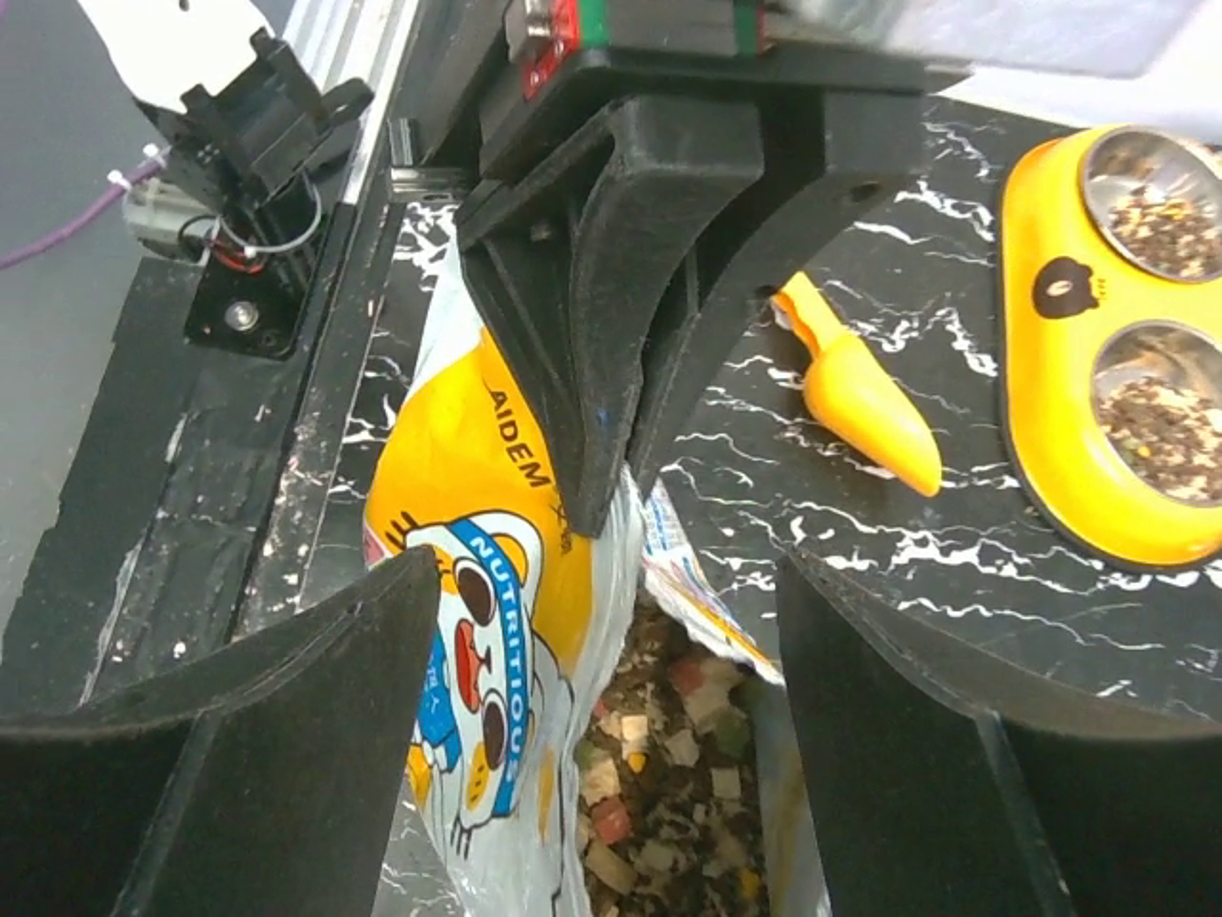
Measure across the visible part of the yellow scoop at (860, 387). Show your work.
Real size ≈ 5.1 cm
Edges: (819, 420), (883, 369)
Size in pixels = √((883 − 819)² + (420 − 369)²) = 82 px
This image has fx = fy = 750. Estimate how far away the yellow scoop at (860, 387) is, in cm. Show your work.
Distance from the camera = focal length × real size / size in pixels = 750 × 5.1 / 82 = 46.6 cm
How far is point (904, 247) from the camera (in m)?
0.580
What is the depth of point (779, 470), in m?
0.513
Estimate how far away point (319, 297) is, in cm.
50.9
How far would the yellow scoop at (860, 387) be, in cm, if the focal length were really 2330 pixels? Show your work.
Distance from the camera = focal length × real size / size in pixels = 2330 × 5.1 / 82 = 144.9 cm
